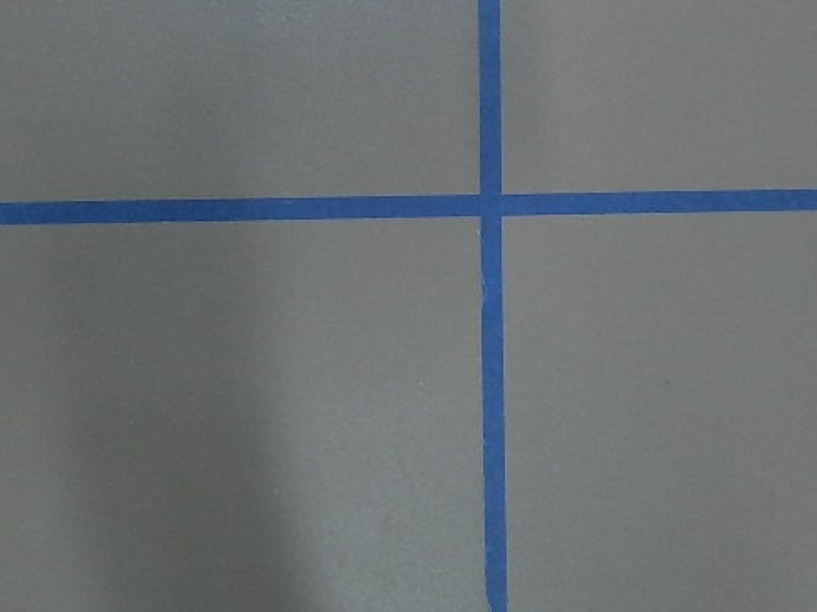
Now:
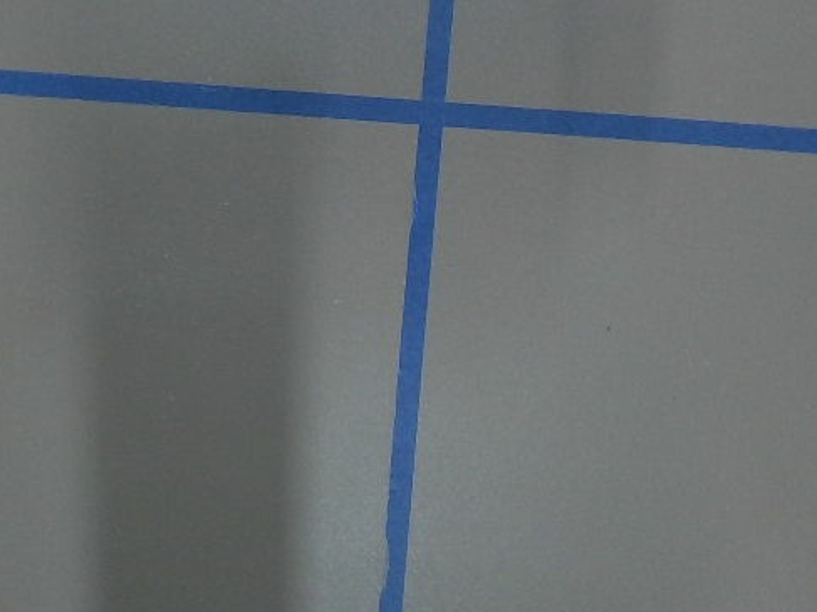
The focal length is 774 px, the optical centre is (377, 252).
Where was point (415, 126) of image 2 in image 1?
[476, 218]
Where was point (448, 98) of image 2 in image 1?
[504, 190]
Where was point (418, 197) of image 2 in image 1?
[485, 281]
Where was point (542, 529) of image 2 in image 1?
[627, 571]
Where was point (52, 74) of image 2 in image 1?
[140, 203]
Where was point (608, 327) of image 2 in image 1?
[665, 381]
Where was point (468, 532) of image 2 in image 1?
[561, 583]
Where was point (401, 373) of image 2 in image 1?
[486, 443]
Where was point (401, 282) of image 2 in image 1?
[478, 360]
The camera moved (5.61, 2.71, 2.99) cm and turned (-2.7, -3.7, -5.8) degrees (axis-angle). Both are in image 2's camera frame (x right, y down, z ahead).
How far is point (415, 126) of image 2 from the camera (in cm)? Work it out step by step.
In image 1: (476, 218)
Lens distortion: small
Without the rotation = (476, 218) rotated by (2.7, 3.7, 5.8) degrees = (532, 194)
Shift in x = 532 - 415 = 117 px
Pixels from centre = 532 - 377 = 155 px
Depth = (focal length · move right - pixels from centre · move ahead) / shift = (774 · 5.61 - 155 · 2.99) / 117 = (4342.14 - 463.45) / 117 = 3878.69 / 117 = 33.2 cm
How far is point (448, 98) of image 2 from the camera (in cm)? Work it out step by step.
In image 1: (504, 190)
Lens distortion: small
Without the rotation = (504, 190) rotated by (2.7, 3.7, 5.8) degrees = (564, 168)
Shift in x = 564 - 448 = 116 px
Pixels from centre = 564 - 377 = 187 px
Depth = (focal length · move right - pixels from centre · move ahead) / shift = (774 · 5.61 - 187 · 2.99) / 116 = (4342.14 - 559.13) / 116 = 3783.01 / 116 = 32.6 cm
